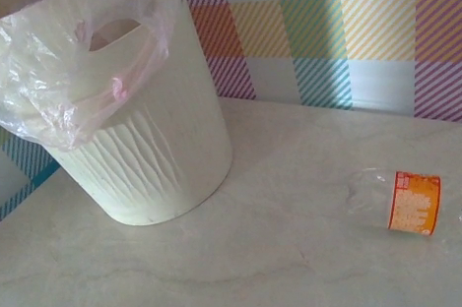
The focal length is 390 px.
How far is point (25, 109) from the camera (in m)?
0.360
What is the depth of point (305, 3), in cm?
50.3
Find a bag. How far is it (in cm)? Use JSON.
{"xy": [17, 49], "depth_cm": 32.3}
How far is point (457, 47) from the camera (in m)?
0.439
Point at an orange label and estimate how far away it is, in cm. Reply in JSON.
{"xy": [418, 192], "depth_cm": 36.9}
